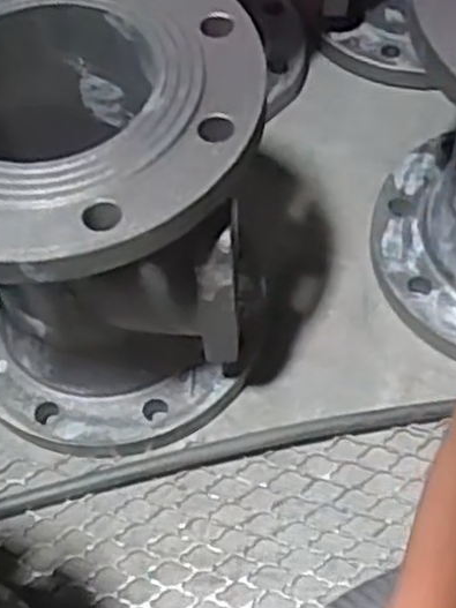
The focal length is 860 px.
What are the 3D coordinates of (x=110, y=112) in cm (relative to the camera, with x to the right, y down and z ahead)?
(-8.0, -12.9, 59.2)

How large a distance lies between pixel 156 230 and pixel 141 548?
257 mm

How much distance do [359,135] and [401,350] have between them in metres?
0.236

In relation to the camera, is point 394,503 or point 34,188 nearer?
point 34,188

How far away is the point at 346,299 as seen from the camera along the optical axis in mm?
708

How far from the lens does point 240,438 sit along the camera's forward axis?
0.628 metres

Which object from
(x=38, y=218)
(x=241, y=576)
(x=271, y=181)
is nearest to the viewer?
(x=38, y=218)

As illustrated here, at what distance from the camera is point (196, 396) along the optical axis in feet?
2.069

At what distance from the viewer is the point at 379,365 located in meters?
0.669

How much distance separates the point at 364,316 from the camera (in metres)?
0.694

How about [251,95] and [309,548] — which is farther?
[309,548]

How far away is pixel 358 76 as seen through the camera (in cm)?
83.7

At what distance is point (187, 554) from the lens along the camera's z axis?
1.913 ft

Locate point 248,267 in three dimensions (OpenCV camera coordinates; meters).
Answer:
(0.017, -0.030, 0.710)

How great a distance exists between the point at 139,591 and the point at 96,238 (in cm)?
26.8

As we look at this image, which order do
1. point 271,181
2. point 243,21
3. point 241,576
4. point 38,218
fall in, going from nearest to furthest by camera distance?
point 38,218 < point 243,21 < point 241,576 < point 271,181

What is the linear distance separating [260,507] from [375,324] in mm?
180

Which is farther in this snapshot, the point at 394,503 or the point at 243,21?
the point at 394,503

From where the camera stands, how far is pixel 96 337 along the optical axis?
584 mm

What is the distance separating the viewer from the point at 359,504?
0.602 meters

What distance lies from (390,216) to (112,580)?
36.4cm

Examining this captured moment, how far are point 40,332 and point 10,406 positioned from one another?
0.266 ft

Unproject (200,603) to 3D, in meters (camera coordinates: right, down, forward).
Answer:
(-0.019, 0.202, 0.565)
